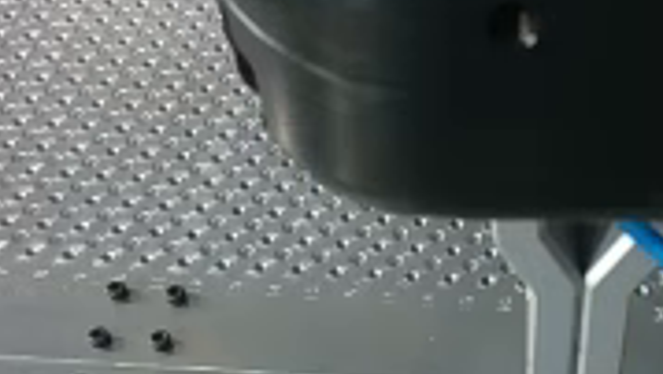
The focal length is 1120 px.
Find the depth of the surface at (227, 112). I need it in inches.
27.3 inches.

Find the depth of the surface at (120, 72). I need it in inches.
28.6 inches.

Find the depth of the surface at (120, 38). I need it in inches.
29.6 inches.

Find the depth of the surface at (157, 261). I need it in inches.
24.0 inches.

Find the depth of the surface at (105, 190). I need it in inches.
25.7 inches.

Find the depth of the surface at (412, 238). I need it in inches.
23.9 inches.

